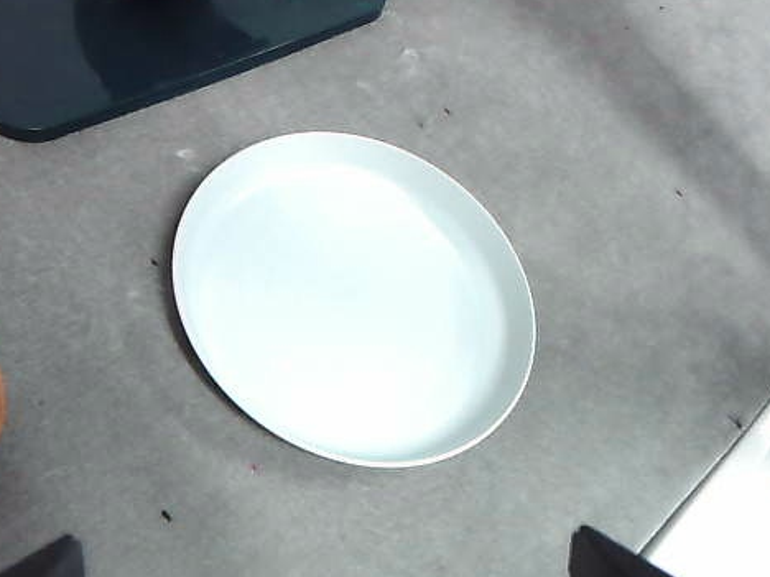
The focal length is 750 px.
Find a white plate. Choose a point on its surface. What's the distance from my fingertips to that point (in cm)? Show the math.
Where the fingertips would meet: pixel (336, 551), depth ≈ 12.3 cm
White plate: pixel (352, 296), depth ≈ 37.9 cm
Forward = object depth − fingertip depth = 37.9 − 12.3 = 25.6 cm
Right of the fingertips ≈ 1.1 cm
Down from the fingertips ≈ -6.8 cm
Straight-line distance = √(forward² + right² + down²) = √(25.6² + 1.1² + (-6.8)²) = 26.5 cm
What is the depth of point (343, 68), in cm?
45.0
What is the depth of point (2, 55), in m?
0.374
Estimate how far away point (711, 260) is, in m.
0.478
